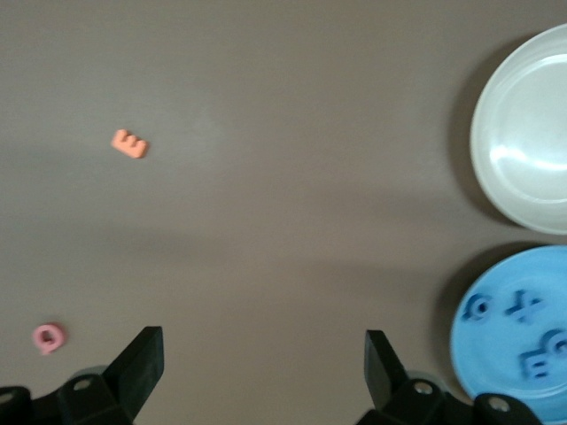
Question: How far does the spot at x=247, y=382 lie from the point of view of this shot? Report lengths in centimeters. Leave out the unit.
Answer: 40.5

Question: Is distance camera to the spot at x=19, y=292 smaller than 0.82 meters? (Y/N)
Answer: Y

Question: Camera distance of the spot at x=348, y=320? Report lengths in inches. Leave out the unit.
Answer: 15.3

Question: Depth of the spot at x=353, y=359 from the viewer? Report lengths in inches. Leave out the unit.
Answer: 15.6

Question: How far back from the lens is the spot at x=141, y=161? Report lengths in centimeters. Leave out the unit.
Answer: 37.3

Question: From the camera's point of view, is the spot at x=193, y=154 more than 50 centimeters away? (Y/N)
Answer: N

